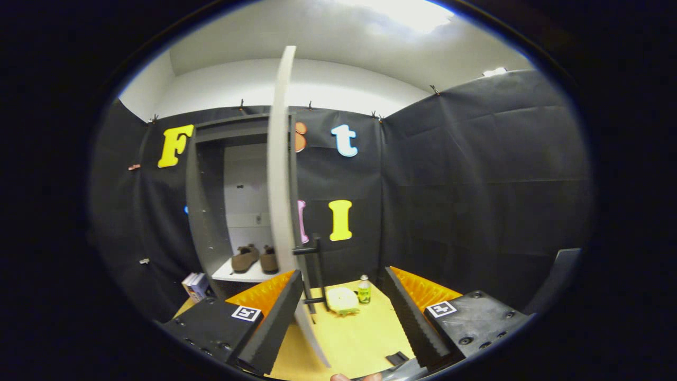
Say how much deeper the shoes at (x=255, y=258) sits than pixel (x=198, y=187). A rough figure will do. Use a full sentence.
With pixel (x=198, y=187) set to zero depth, the shoes at (x=255, y=258) sits at 14 cm.
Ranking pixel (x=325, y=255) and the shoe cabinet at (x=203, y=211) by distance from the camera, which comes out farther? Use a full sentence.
When pixel (x=325, y=255) and the shoe cabinet at (x=203, y=211) are compared by camera distance, the farther is pixel (x=325, y=255).
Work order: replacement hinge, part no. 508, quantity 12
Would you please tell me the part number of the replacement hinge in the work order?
508
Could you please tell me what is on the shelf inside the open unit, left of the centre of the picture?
A pair of brown shoes
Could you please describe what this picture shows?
A fisheye view shows a two-jawed gripper in front of an open cabinet with brown shoes inside, set against black fabric walls decorated with colourful letters.
